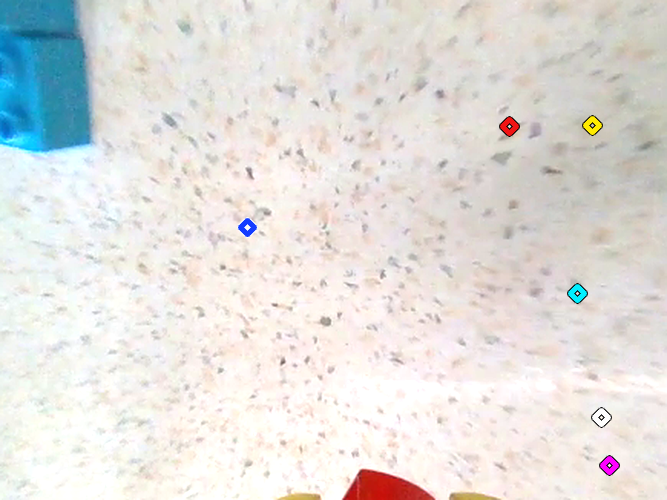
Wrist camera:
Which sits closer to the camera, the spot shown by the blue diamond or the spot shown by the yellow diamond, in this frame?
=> Should be the spot shown by the yellow diamond.
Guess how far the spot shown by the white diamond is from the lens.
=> Estimated at 0.151 m.
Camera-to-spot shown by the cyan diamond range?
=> Estimated at 0.145 m.
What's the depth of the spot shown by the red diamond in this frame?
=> Roughly 0.141 m from the viewpoint.
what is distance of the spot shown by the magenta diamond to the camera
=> 0.154 m from the camera.
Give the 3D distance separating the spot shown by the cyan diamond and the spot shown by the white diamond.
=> I get 0.036 m.
